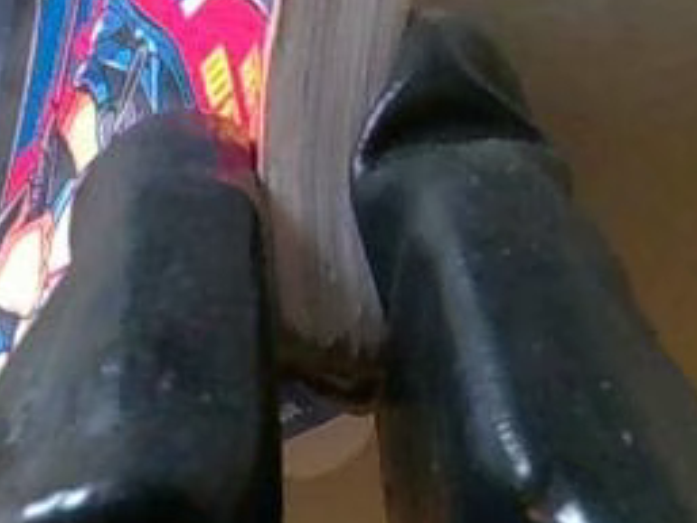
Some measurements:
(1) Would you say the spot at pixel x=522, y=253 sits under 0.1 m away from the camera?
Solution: Yes.
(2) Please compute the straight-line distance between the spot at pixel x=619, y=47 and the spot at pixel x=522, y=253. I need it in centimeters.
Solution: Approx. 10.0 cm.
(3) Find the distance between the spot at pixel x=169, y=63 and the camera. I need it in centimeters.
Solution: Approx. 12.1 cm.
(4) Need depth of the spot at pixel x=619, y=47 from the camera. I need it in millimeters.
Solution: Approx. 159 mm.
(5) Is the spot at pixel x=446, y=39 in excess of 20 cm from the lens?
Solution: No.
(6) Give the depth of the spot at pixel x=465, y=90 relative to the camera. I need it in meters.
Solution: Approx. 0.081 m.
